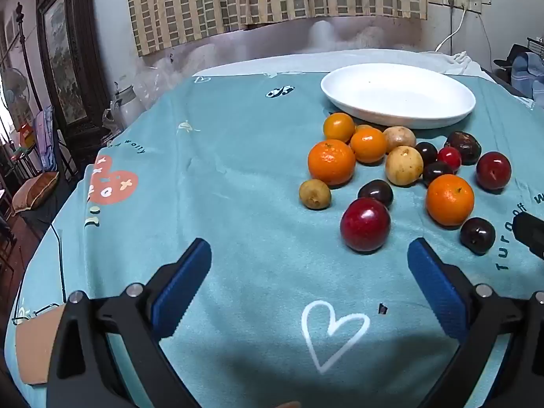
| range the small tan fruit at pixel (x=313, y=191) to the dark red apple at pixel (x=364, y=227) (inches) | 2.3 |
| estimated width of the small tan fruit at pixel (x=313, y=191) (inches) | 1.1 |
| the teal printed cloth at pixel (x=283, y=321) to the white plate at pixel (x=383, y=93) straight line (inches) | 14.7 |
